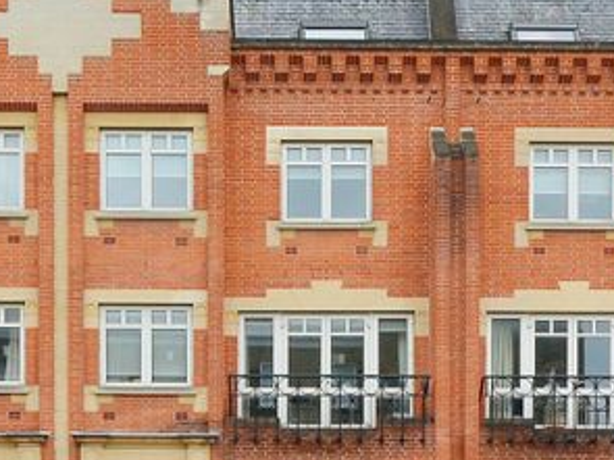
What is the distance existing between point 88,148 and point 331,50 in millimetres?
4243

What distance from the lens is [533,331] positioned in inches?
1079

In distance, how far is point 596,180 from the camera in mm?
27806

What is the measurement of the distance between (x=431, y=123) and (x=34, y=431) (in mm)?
8103

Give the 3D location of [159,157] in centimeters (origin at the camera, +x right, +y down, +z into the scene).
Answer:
(-237, -117, 2688)

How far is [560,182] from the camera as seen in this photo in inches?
1094

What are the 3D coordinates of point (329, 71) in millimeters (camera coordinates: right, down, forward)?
(369, -2564, 27298)

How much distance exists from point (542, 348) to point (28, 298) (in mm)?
8375

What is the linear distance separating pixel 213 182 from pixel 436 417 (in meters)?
5.14

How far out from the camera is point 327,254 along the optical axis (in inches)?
1073

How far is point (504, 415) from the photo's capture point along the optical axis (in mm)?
26973

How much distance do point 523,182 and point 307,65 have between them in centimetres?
402

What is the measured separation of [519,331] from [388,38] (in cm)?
575

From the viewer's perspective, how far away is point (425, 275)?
27.3m

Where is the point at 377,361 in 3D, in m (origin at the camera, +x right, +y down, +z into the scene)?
(1.15, 2.13, 27.23)

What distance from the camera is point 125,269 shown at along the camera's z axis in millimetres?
26622

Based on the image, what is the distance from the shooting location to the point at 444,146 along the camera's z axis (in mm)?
26911

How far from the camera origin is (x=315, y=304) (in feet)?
89.0
